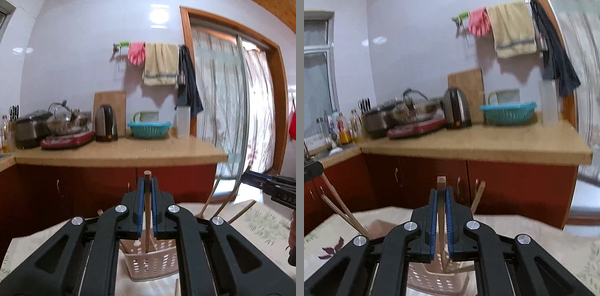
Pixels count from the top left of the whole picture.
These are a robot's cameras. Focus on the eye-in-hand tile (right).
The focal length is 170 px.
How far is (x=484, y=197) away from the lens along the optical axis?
0.566 metres

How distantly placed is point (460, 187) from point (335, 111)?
141.5 centimetres

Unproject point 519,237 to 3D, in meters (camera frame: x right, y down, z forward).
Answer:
(0.034, 0.044, 0.067)

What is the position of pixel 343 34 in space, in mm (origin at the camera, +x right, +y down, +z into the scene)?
(-1121, -1239, 1135)

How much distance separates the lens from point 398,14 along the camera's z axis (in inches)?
44.02

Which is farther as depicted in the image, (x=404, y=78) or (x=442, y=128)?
(x=404, y=78)

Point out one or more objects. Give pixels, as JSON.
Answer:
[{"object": "flowered tablecloth", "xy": [599, 266]}]

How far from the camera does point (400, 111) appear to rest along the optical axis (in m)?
0.890

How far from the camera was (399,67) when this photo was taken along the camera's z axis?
4.279ft

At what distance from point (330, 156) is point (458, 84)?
93.5 cm

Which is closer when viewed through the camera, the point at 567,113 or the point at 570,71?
the point at 570,71

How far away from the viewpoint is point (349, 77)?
4.285ft

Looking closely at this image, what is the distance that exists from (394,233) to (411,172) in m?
0.682

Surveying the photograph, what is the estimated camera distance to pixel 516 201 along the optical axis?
50.4 cm

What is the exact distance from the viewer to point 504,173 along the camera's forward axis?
498 millimetres

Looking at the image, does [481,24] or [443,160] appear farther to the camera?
[481,24]

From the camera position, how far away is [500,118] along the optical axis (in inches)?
29.98

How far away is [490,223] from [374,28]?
2046 millimetres
